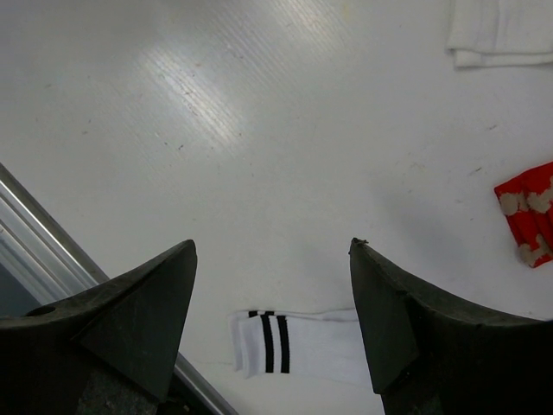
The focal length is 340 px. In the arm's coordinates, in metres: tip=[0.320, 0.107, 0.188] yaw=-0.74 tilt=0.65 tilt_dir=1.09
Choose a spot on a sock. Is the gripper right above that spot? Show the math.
Sock: pixel (325, 349)
Going straight down, the gripper lands at: (316, 180)
Offset right in the image ≈ 0.015 m
Offset up in the image ≈ -0.176 m
Image right, in the arm's axes = (cos(yaw), sin(yaw)) = (cos(-0.74), sin(-0.74)) = (0.738, -0.674)
Image up, in the arm's axes = (-sin(yaw), cos(yaw)) = (0.674, 0.738)
Move = offset right × image right + offset up × image up = 0.015 × (0.738, -0.674) + (-0.176) × (0.674, 0.738) = (-0.108, -0.140) m
Goal = tip + move = (0.320, 0.107) + (-0.108, -0.140) = (0.212, -0.033) m
Distance to move = √((-0.108)² + (-0.140)²) = 0.177 m
Lined up (within 0.02 m)? 0.177 ≥ 0.02, so no
